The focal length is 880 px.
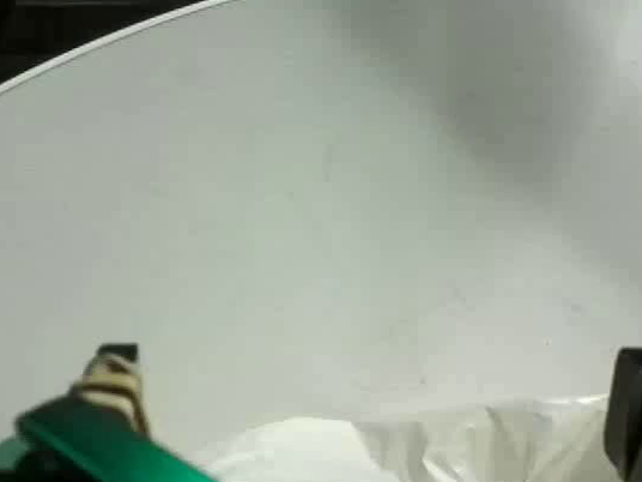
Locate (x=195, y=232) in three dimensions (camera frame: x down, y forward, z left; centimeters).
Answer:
(-0.3, 30.8, 4.5)

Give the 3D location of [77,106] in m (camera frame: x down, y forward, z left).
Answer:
(-0.046, 0.289, 0.082)

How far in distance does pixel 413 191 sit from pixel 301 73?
0.063 meters

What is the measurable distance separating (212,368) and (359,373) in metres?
0.059

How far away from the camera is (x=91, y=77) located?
0.955ft

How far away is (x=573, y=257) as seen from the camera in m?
0.374

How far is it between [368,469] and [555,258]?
0.382 ft

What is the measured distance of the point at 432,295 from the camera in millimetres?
348

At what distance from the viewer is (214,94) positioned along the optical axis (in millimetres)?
308

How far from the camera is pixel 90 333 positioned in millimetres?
296

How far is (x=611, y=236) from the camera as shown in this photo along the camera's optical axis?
1.248 feet

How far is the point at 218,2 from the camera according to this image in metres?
0.307

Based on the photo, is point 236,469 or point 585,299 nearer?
point 236,469

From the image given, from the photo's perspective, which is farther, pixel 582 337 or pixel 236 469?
pixel 582 337

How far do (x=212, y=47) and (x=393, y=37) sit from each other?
0.071 m

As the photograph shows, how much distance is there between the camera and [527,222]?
0.363 meters

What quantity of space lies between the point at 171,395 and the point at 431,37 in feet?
0.543

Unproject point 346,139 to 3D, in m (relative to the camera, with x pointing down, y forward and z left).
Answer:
(-0.037, 0.329, -0.009)

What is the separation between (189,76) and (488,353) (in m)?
0.161

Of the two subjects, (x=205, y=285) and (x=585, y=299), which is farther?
(x=585, y=299)

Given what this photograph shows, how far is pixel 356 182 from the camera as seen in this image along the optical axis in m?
0.332
